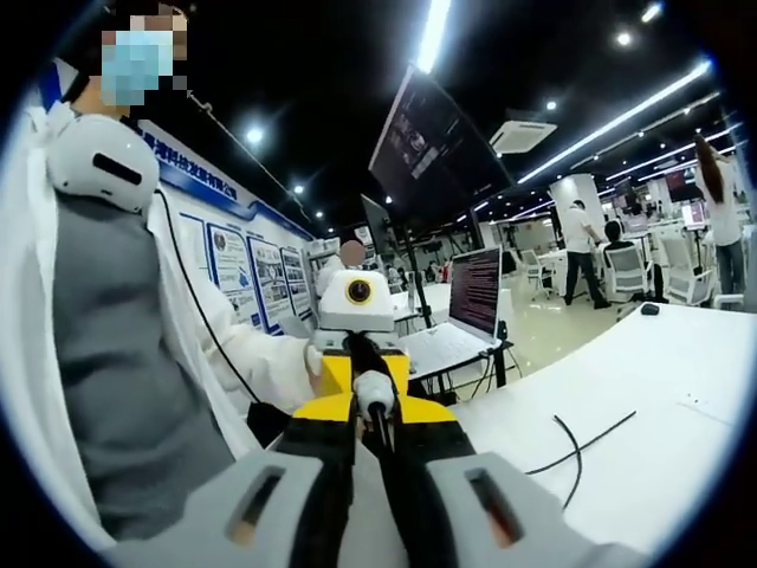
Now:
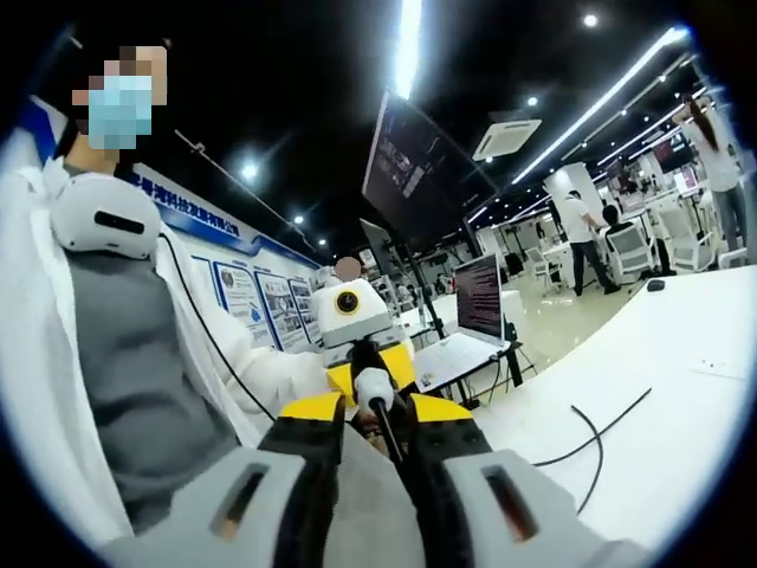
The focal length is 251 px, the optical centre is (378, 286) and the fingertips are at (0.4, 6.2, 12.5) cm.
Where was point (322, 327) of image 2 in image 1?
[322, 306]
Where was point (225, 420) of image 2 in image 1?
[200, 392]
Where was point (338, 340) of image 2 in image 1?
[335, 324]
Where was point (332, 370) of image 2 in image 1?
[329, 358]
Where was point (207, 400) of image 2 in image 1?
[183, 368]
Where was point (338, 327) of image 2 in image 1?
[342, 312]
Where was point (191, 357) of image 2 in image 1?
[171, 321]
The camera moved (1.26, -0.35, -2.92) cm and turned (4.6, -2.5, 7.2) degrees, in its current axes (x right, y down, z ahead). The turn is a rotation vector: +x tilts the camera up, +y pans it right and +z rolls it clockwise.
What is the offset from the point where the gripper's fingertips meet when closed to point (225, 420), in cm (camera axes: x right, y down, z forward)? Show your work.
Same point in image 1: (200, 392)
Lens distortion: too large to triangulate
Estimated depth ≈ 23.1 cm
Right of the camera ≈ -18.7 cm
Down from the camera ≈ 16.4 cm
Offset = (right, down, depth) - fingertips = (-18.7, 16.4, 23.1) - (0.4, 6.2, 12.5) = (-19.1, 10.2, 10.6) cm
Between the fingers? no
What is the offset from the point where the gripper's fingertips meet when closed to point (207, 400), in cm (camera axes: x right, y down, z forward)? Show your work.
Same point in image 1: (183, 368)
Lens distortion: too large to triangulate
Estimated depth ≈ 22.6 cm
Right of the camera ≈ -20.6 cm
Down from the camera ≈ 13.8 cm
Offset = (right, down, depth) - fingertips = (-20.6, 13.8, 22.6) - (0.4, 6.2, 12.5) = (-21.0, 7.6, 10.1) cm
Between the fingers? no
